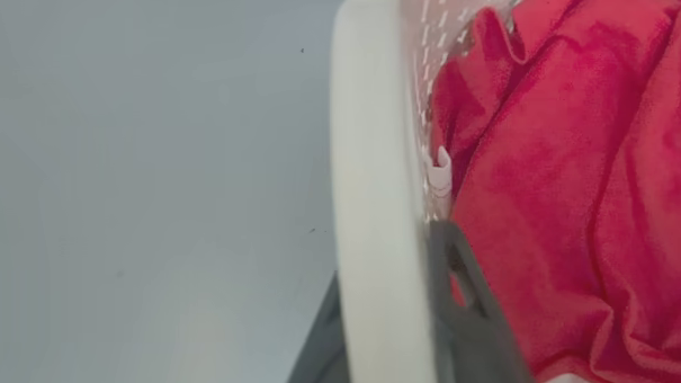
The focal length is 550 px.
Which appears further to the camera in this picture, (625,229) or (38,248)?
(38,248)

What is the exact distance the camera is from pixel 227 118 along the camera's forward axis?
240 mm

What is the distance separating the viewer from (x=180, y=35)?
24.2 centimetres

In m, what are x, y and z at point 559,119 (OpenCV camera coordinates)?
(0.075, -0.024, 0.179)

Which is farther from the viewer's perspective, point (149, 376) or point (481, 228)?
point (149, 376)

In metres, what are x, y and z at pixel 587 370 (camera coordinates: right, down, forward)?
(0.072, 0.052, 0.155)

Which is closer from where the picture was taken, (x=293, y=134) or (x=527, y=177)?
(x=527, y=177)

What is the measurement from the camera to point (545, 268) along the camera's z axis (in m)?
0.173

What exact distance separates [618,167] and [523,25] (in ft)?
0.190

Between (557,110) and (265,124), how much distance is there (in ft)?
0.398

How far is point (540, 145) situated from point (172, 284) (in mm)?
158

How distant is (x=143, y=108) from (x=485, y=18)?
5.88 inches

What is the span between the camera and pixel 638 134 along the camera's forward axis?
0.536 ft

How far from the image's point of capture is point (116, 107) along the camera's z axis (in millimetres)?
244

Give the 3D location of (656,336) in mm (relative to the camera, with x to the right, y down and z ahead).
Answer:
(93, 43, 154)

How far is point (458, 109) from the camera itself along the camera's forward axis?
0.614ft

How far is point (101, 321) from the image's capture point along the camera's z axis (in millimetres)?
242

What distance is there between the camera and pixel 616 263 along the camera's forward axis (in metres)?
0.162

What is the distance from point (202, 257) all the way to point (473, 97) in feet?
0.427

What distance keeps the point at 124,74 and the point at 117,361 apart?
0.119 meters

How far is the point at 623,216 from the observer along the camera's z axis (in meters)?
0.164
